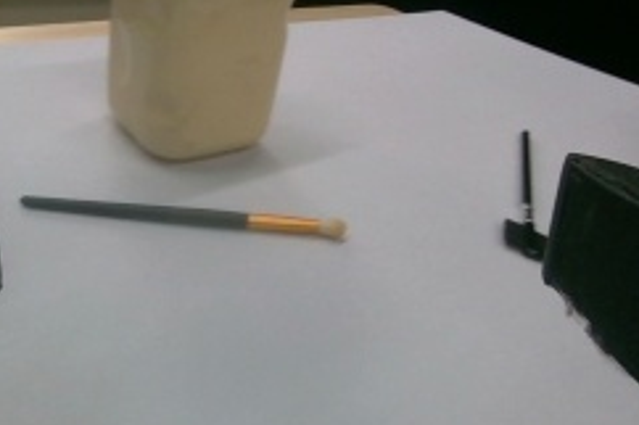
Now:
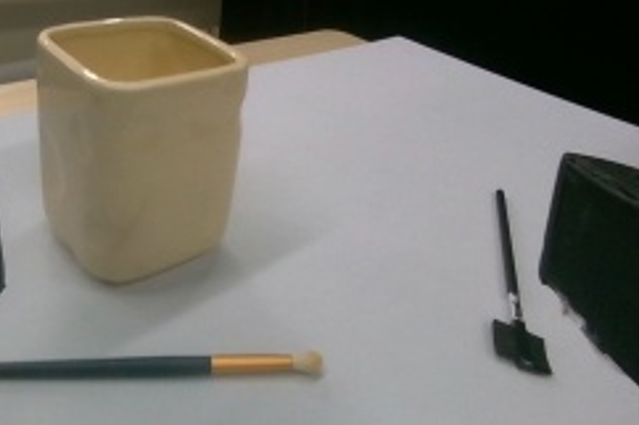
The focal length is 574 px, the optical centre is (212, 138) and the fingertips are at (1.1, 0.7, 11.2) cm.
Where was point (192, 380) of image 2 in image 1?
[231, 232]
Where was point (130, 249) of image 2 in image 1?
[184, 128]
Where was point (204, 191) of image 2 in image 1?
[251, 82]
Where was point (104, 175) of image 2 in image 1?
[167, 52]
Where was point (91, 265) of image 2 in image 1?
[148, 140]
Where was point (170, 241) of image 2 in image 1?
[219, 127]
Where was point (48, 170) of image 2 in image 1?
[116, 59]
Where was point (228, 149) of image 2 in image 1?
[274, 49]
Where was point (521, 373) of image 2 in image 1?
[526, 259]
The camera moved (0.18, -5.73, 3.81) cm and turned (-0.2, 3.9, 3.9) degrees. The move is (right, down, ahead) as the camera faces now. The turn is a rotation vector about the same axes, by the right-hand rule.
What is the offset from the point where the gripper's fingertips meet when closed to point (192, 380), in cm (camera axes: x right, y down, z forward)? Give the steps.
Same point in image 1: (231, 232)
Lens distortion: small
Without the rotation = (231, 232) rotated by (0.2, -3.9, -3.9) degrees = (198, 230)
Disparity in y = 230 − 380 = -150 px
Pixels from centre = 230 − 138 = 92 px
Depth = (focal length × move down − pixels from centre × move ahead) / disparity = (574 × (-5.73) − 92 × 3.81) / (-150) = (-3289.02 − 350.52) / (-150) = -3639.54 / (-150) = 24.3 cm
Right of the camera = (x − centre x) × depth / focal length = (192 − 212) × 24.3 / 574 = -0.8 cm
Down from the camera = (y − centre y) × depth / focal length = (380 − 138) × 24.3 / 574 = 10.2 cm
Offset = (right, down, depth) − fingertips = (-0.8, 10.2, 24.3) − (1.1, 0.7, 11.2) = (-1.9, 9.5, 13.1) cm
Is that point where the fingertips would close? no
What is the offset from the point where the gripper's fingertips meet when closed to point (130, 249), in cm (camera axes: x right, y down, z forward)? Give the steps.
Same point in image 1: (184, 128)
Lens distortion: small
Without the rotation = (184, 128) rotated by (0.2, -3.9, -3.9) degrees = (144, 129)
Disparity in y = 129 − 249 = -120 px
Pixels from centre = 129 − 138 = -9 px
Depth = (focal length × move down − pixels from centre × move ahead) / disparity = (574 × (-5.73) − (-9) × 3.81) / (-120) = (-3289.02 − (-34.29)) / (-120) = -3254.73 / (-120) = 27.1 cm
Right of the camera = (x − centre x) × depth / focal length = (130 − 212) × 27.1 / 574 = -3.9 cm
Down from the camera = (y − centre y) × depth / focal length = (249 − 138) × 27.1 / 574 = 5.2 cm
Offset = (right, down, depth) − fingertips = (-3.9, 5.2, 27.1) − (1.1, 0.7, 11.2) = (-5.0, 4.5, 15.9) cm
Is that point where the fingertips would close? no
